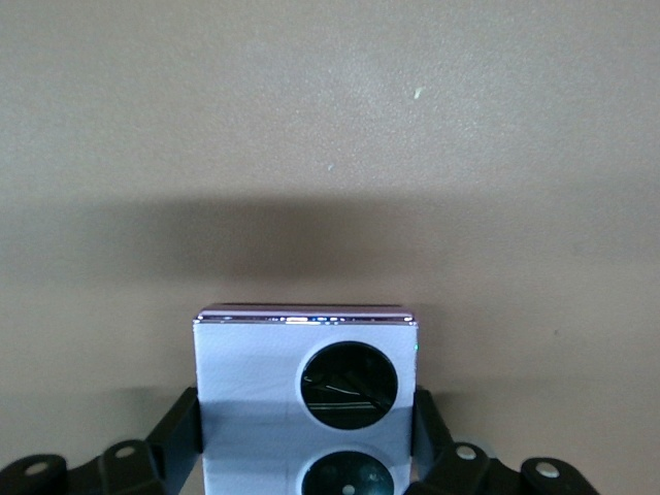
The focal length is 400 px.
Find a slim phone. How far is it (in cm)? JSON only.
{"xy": [305, 387], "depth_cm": 12.9}
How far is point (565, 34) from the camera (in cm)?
12.3
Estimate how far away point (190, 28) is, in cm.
12.4
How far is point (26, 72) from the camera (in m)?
0.126
